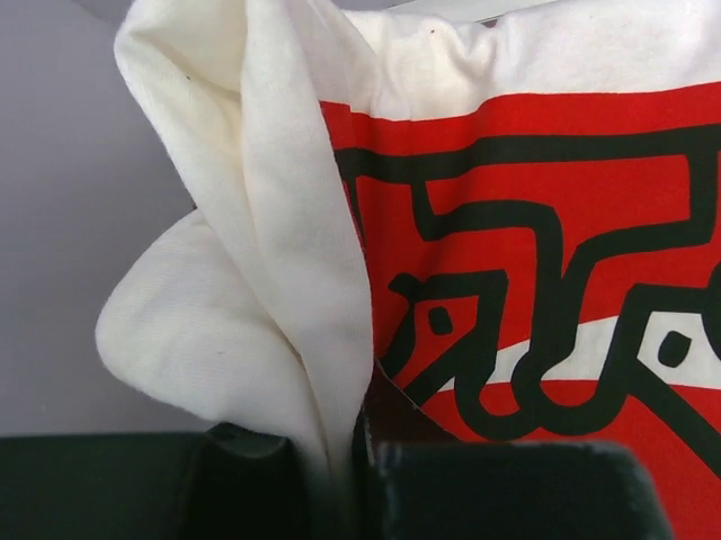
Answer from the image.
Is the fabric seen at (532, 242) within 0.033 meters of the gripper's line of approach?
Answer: no
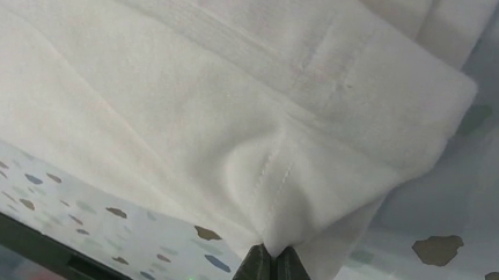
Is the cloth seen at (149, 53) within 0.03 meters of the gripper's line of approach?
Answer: no
